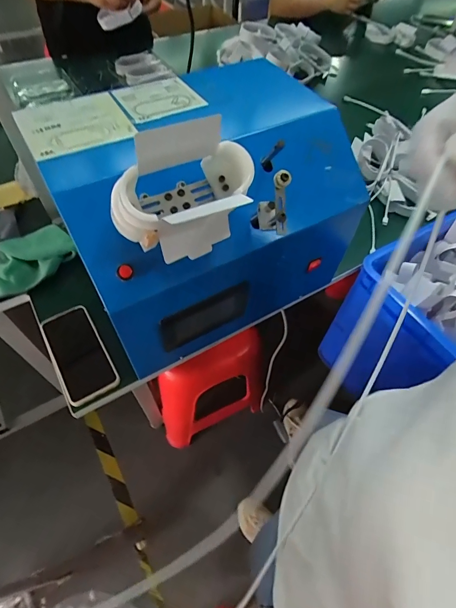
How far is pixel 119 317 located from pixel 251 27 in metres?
1.331

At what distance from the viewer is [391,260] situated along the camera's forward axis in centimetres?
73.1

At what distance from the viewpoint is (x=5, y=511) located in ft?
3.695

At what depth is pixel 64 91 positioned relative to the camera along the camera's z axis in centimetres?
101.7

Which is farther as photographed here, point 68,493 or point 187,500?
point 68,493

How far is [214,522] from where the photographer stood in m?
1.125

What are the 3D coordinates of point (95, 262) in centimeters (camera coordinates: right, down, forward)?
(-14.6, -4.6, 37.2)

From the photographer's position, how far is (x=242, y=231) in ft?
1.410

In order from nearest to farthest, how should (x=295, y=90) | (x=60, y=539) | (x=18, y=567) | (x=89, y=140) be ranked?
(x=89, y=140) < (x=295, y=90) < (x=18, y=567) < (x=60, y=539)

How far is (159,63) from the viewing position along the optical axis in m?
1.121

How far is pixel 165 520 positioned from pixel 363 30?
6.654 feet

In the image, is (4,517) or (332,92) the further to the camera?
(332,92)

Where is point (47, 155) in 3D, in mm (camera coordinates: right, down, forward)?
(-210, -172, 394)

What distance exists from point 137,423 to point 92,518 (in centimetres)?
45.7

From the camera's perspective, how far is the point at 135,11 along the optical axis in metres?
0.974

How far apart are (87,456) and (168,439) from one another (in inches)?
17.23

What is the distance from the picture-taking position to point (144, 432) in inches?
46.75

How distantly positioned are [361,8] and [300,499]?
1.915 m

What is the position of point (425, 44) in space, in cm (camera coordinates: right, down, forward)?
(78.6, -103.1, 135.3)

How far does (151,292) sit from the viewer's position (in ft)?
1.275

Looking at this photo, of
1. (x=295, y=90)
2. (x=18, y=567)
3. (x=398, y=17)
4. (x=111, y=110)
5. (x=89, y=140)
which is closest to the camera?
(x=89, y=140)

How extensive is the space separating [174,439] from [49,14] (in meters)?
1.421
